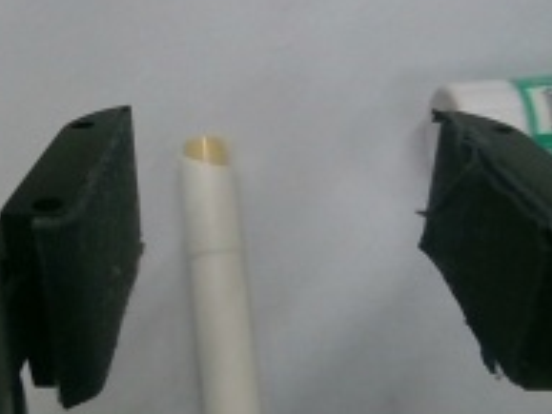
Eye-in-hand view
[request] Please tell me the depth of the white stick seen at (230, 346) as seen from the camera. Give it in m. Format: JSON
[reply] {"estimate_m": 0.139}
[request] What's the depth to the surface at (144, 301), in m? Format: JSON
[reply] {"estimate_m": 0.147}
[request] Please compute the straight-line distance between the white stick seen at (230, 346) and the surface at (324, 221). Give it in m. Format: JSON
[reply] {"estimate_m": 0.039}
[request] Is it the surface at (173, 175) or the surface at (58, 264) that's farther from the camera? Format: JSON
[reply] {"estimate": "surface at (173, 175)"}
[request] Depth reading at the surface at (401, 395), in m? Format: JSON
[reply] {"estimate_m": 0.147}
[request] How far apart are the surface at (58, 264) and the surface at (144, 301) in real space, point to point, in m? Format: JSON
[reply] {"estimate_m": 0.071}
[request] What distance is the surface at (324, 221) from the camera at, in m? Format: JSON
[reply] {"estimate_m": 0.155}
